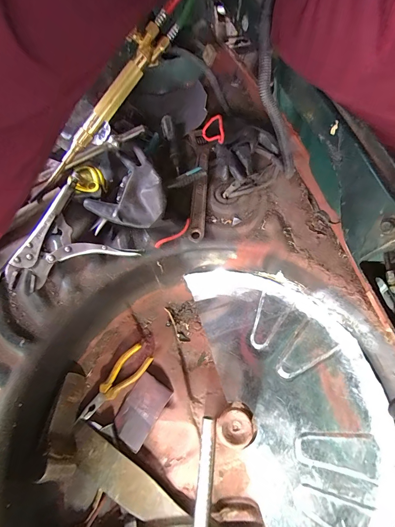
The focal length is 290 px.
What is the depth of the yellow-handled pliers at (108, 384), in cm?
53.5
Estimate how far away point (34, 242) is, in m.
0.470
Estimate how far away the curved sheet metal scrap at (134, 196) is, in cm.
50.1
